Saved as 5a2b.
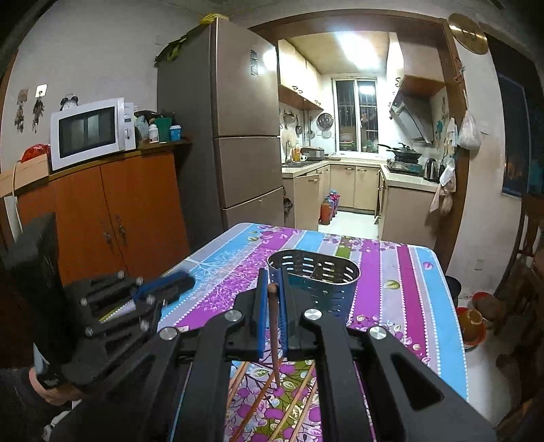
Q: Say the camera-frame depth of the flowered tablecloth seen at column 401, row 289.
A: about 422 mm
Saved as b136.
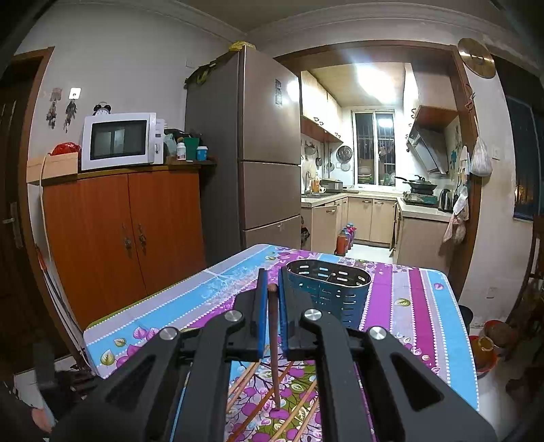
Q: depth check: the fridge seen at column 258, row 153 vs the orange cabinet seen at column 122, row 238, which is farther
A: the fridge
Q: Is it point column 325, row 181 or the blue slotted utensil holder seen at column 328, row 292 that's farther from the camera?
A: point column 325, row 181
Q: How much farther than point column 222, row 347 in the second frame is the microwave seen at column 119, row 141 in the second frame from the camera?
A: about 594 mm
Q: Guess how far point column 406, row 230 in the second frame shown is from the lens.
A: about 1402 mm
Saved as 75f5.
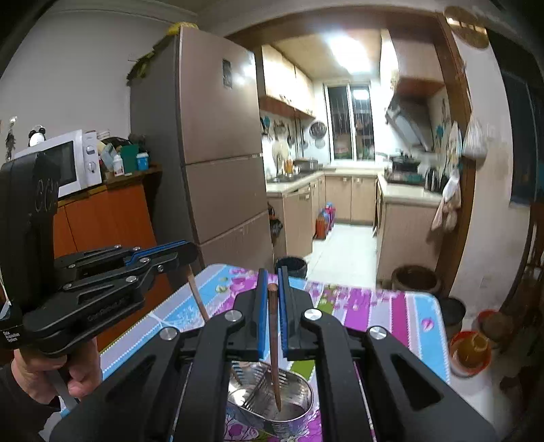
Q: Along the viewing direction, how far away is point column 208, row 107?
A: about 794 mm
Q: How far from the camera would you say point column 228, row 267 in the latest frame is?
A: about 733 mm
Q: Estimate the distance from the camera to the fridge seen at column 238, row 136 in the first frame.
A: about 970 mm
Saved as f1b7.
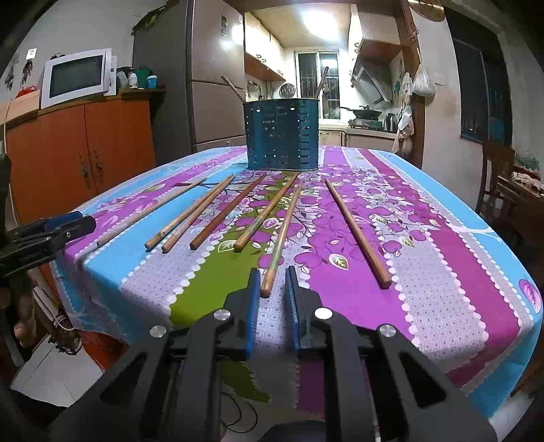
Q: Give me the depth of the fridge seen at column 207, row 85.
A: about 912 mm
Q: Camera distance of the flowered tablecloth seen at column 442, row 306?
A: about 93 mm
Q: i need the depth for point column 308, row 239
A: about 176 mm
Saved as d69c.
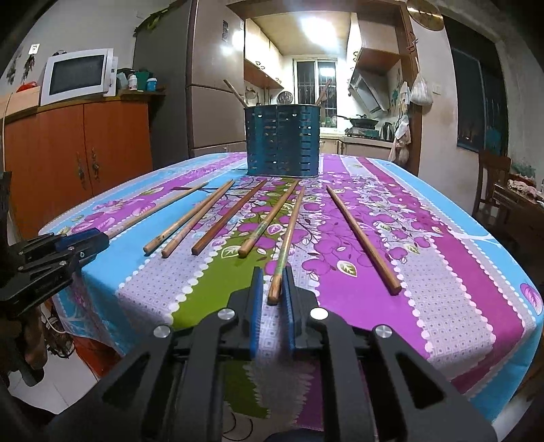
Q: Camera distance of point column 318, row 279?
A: about 133 mm
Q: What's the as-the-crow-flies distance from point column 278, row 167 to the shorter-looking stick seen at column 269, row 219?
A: about 207 mm
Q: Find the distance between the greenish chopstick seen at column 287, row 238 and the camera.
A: about 176 mm
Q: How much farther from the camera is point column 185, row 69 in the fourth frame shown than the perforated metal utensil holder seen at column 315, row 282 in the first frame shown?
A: 496 mm
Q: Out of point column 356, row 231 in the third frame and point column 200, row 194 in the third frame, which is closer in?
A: point column 200, row 194 in the third frame
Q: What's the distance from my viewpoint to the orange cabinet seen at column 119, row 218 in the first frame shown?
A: about 725 mm
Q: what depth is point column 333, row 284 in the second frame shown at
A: about 298 mm
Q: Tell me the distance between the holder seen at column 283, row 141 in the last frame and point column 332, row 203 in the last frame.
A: about 170 mm
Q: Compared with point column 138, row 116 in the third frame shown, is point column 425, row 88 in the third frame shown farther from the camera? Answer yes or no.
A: yes
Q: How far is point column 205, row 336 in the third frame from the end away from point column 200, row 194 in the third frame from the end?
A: about 847 mm
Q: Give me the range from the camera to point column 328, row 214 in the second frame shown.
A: about 2031 mm
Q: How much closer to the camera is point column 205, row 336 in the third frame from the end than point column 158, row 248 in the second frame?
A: 833 mm
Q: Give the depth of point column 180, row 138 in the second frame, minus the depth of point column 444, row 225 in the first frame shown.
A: -228 mm
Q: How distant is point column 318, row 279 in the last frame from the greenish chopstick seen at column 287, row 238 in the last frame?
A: about 53 mm
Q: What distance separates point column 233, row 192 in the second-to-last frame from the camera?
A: about 291 mm
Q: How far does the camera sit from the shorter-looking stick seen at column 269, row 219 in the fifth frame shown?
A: about 210 mm
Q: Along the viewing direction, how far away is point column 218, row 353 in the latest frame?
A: about 59 mm
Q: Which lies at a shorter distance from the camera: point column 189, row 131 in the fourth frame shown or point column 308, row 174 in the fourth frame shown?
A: point column 308, row 174 in the fourth frame shown
